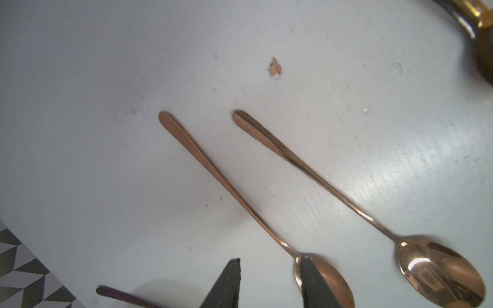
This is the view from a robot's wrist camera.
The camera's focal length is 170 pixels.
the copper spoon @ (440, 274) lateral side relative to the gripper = right
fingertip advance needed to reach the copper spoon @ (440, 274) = 13 mm
